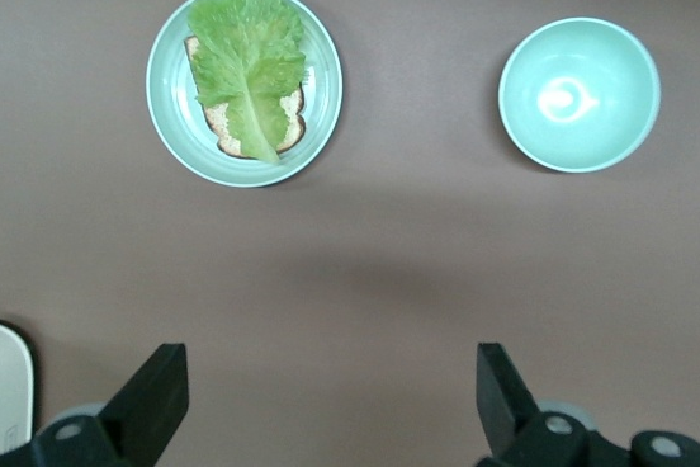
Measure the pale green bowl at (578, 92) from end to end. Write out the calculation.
Real span ≈ 13.6 cm
Endpoints: (499, 95), (660, 95)
Span in the image = 660 − 499 = 161 px
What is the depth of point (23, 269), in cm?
55.2
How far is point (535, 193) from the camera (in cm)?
49.1
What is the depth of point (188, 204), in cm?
52.7
